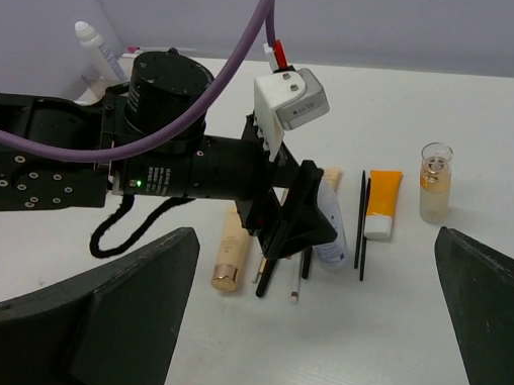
> With scissors working up from the picture's bottom, which of the white bottle at (91,40) or the beige tube at (235,239) do they reach first?
the beige tube
> Which half of the frame is the worse place to drop a tool that must not touch the vial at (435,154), left or right?
right
> If you rotated this photo by 180 degrees, would the vial be the lower of the two, compared with the beige tube at (235,239)?
yes
> To drag the soft orange tube at (386,182) toward the centre of the photo, which way should it be pulled, right or left?
left
